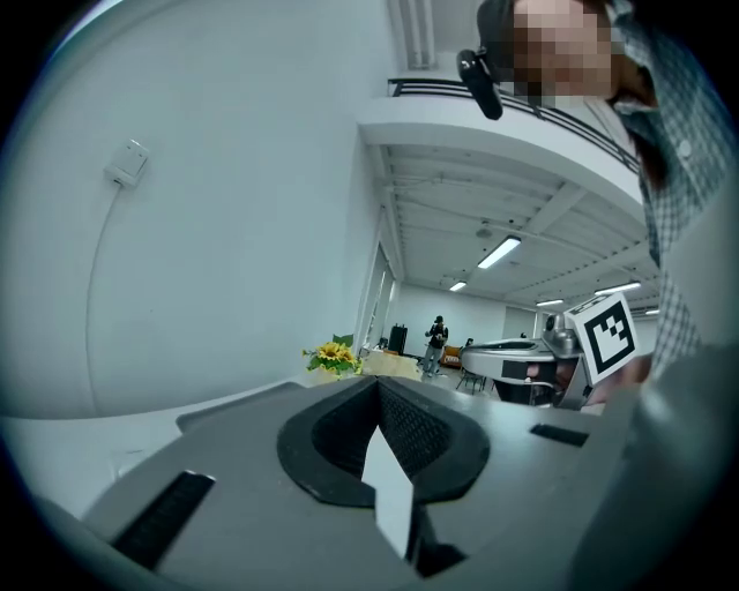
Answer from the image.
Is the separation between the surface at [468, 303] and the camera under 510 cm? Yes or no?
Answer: Yes.
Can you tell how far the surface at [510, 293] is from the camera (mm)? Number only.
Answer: 3613
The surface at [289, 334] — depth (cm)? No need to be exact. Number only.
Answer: 83
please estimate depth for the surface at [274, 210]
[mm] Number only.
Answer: 594
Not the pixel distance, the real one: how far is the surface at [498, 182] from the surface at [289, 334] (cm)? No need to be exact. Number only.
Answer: 226
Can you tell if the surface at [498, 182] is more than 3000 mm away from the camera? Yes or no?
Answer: No.
